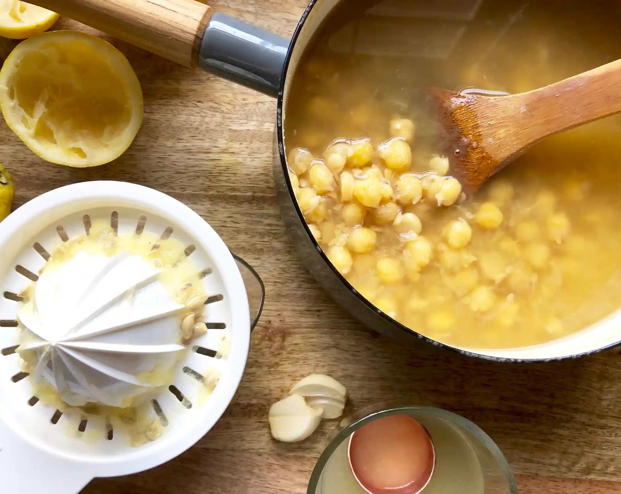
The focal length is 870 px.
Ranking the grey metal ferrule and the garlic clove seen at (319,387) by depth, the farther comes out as the garlic clove.
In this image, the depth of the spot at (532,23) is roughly 412 mm.
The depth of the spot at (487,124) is 394 mm.
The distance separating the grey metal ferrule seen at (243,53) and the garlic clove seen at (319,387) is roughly 161 mm.
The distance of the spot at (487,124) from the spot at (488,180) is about 28 mm.
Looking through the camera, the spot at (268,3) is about 422 mm away.
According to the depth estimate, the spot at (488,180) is 408 mm from the camera.
